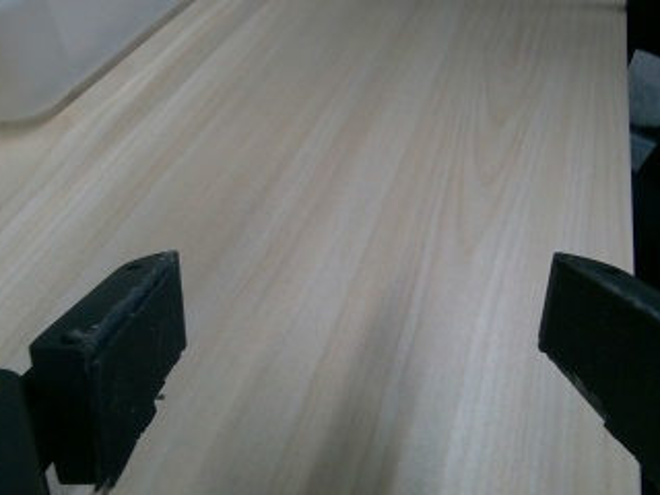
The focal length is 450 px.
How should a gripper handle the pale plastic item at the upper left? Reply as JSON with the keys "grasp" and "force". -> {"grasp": "pinch the rim or edge", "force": "gentle"}
Calculate the distance from point (456, 172) to the container near (13, 62). -> 6.7 in.
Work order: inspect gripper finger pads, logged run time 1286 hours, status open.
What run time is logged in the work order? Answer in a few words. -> 1286 hours
Tell me the distance from the viewpoint to the container near (13, 62). -> 5.6 in.
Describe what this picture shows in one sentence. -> Two dark gripper fingers are spread open above a light wood-grain surface, with part of a pale plastic container at the upper left.
Which is further into the scene, point (419, 227) or point (172, 21)? -> Point (172, 21).
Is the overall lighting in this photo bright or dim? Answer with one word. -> Dim
